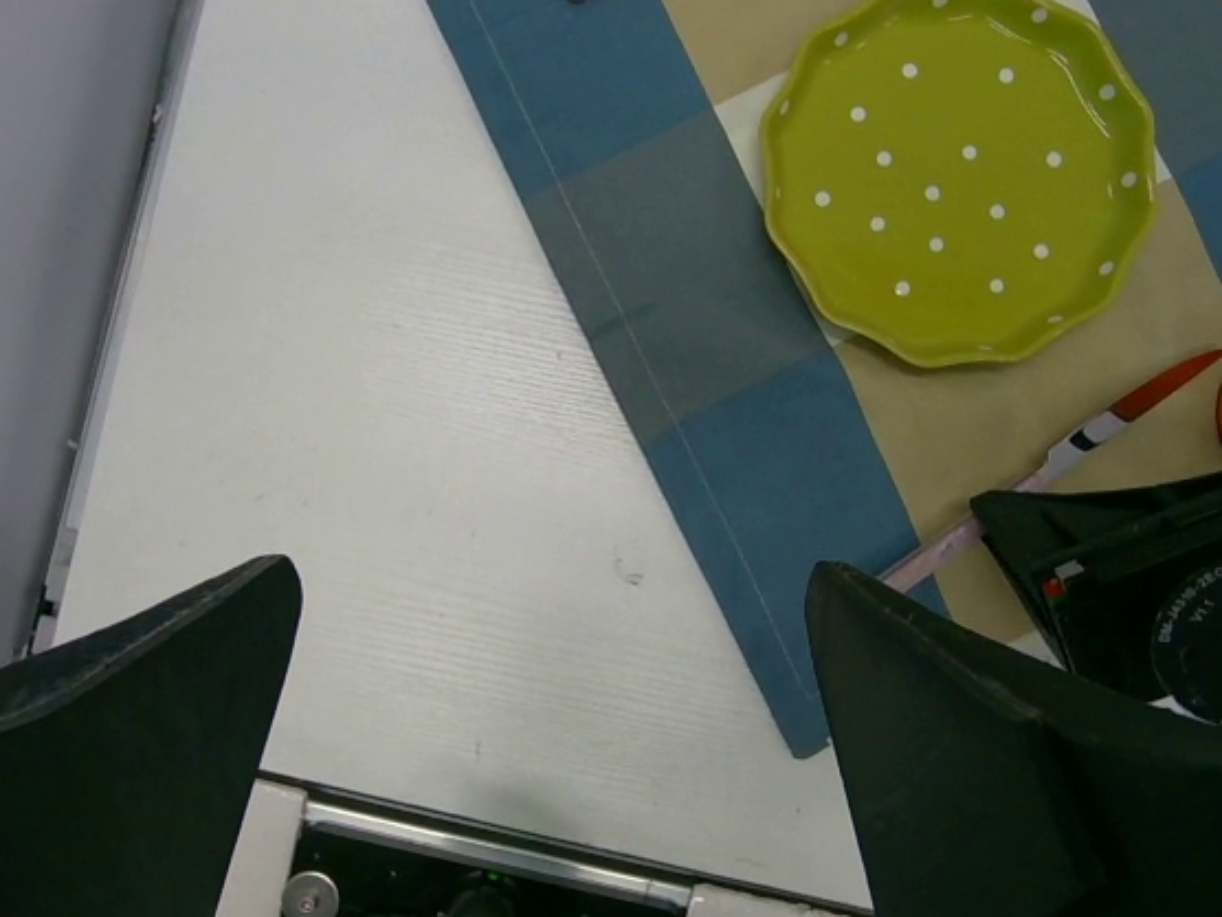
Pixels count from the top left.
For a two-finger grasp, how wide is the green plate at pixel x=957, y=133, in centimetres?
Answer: The green plate at pixel x=957, y=133 measures 19cm across.
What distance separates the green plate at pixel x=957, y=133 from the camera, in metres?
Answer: The green plate at pixel x=957, y=133 appears at a camera distance of 0.43m.
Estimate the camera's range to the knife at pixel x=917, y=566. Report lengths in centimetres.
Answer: The knife at pixel x=917, y=566 sits 43cm from the camera.
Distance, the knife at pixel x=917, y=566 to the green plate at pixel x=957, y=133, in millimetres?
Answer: The knife at pixel x=917, y=566 and the green plate at pixel x=957, y=133 sit about 219mm from each other.
